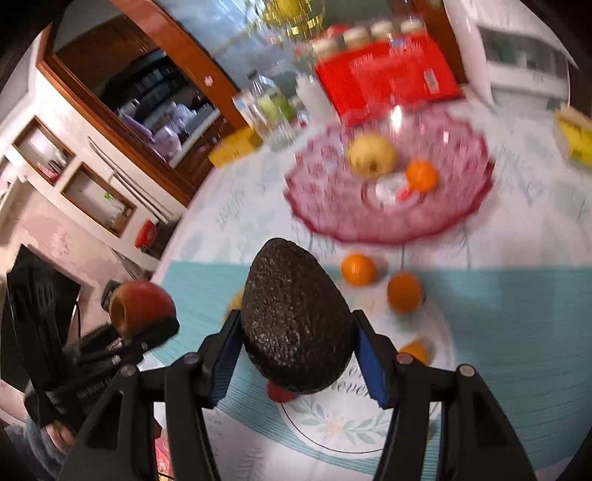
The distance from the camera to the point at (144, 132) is 0.991m.
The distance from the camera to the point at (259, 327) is 0.093m.
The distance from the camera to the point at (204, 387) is 0.063m.
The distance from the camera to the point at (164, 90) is 1.449m.
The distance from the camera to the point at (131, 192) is 1.210m.
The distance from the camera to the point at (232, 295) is 0.343m.
